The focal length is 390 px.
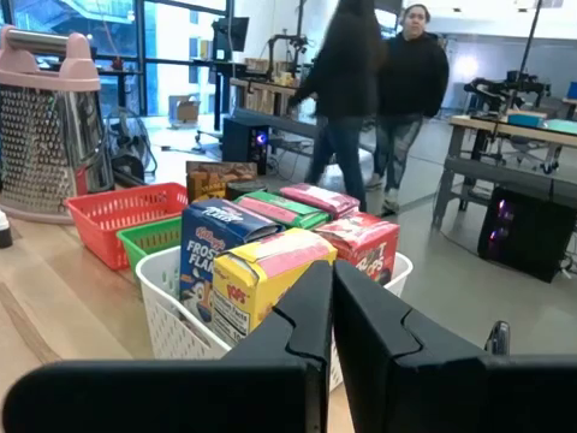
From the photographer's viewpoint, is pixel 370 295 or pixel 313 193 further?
pixel 313 193

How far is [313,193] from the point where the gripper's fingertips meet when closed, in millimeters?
247

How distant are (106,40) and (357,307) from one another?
4.132m

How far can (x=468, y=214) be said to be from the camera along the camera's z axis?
275.8 cm

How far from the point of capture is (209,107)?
4069mm

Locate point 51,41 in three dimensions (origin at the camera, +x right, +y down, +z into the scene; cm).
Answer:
(-31.5, -23.3, 52.5)

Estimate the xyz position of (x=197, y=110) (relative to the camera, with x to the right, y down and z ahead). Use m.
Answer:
(-0.923, -1.089, 4.022)

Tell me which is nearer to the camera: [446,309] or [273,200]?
[273,200]

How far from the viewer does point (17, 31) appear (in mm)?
517

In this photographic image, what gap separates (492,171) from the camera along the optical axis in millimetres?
1990

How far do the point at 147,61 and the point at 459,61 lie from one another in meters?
2.954

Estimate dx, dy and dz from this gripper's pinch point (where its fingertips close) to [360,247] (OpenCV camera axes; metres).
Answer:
(0.036, 0.003, 0.164)

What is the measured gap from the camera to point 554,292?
1798 mm

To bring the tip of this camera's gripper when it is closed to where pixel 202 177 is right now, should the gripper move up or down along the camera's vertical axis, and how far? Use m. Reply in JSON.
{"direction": "up", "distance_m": 0.062}

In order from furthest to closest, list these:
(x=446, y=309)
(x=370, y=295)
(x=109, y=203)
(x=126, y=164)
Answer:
1. (x=446, y=309)
2. (x=126, y=164)
3. (x=109, y=203)
4. (x=370, y=295)

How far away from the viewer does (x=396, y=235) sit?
30.9 centimetres

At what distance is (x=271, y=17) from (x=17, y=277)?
11.495ft

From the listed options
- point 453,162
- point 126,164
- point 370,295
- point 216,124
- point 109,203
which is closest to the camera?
point 370,295

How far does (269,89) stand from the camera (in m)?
3.222

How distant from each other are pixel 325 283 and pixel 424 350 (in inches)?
1.24

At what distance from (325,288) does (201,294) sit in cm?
22.7

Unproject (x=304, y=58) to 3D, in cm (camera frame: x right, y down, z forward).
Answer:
(14.2, -135.2, 332.6)

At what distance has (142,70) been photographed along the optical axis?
3.674 metres

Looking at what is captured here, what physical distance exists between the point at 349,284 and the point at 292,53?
139.38 inches

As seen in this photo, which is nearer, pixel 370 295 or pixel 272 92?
pixel 370 295

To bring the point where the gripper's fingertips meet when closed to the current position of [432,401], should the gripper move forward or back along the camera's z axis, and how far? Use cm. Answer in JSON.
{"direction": "back", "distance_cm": 6.4}

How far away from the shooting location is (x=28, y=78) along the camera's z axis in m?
0.506
